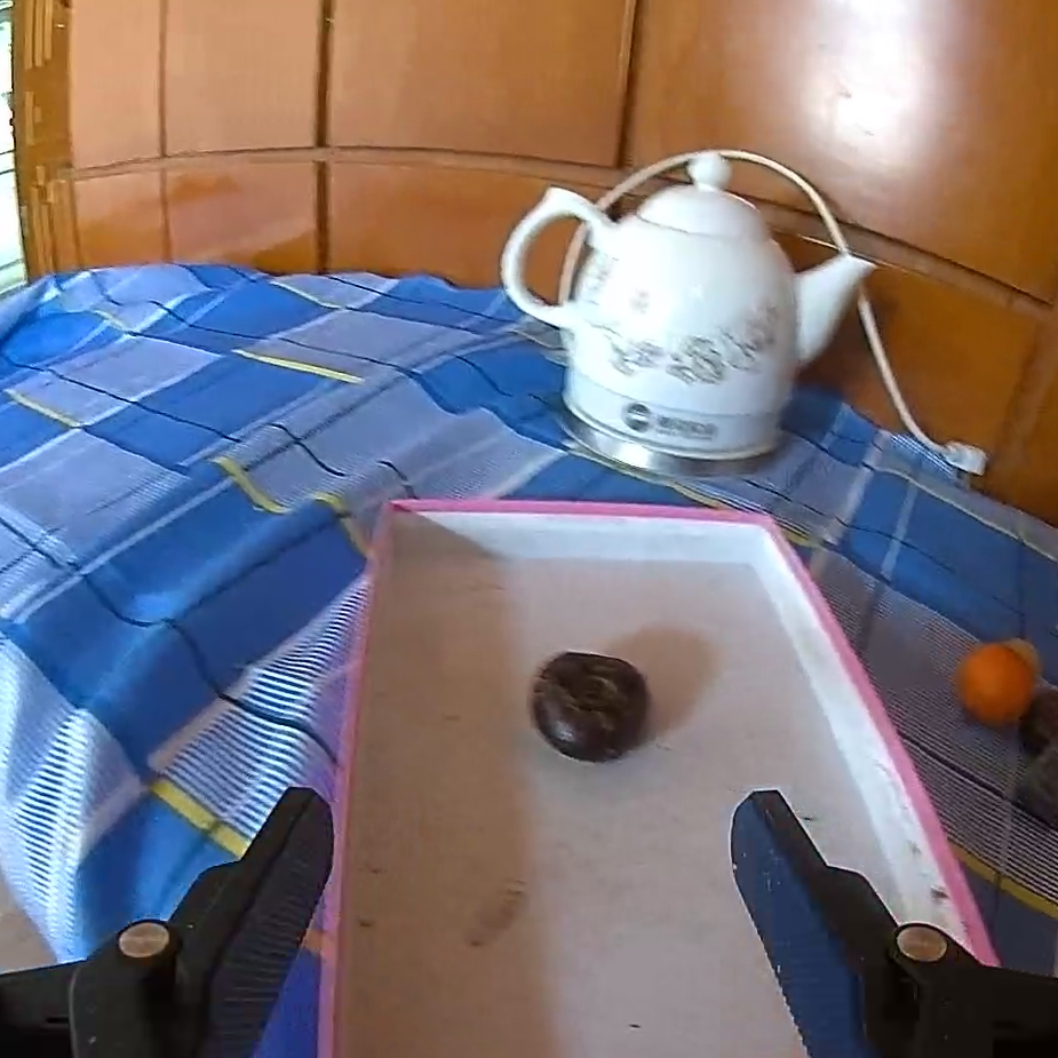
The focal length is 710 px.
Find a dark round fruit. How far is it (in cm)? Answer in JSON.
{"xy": [589, 703], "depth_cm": 23.5}
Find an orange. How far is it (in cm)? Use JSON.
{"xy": [995, 683], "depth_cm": 26.3}
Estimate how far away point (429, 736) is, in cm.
24.8
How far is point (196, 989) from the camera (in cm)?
6.4
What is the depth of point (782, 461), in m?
0.453
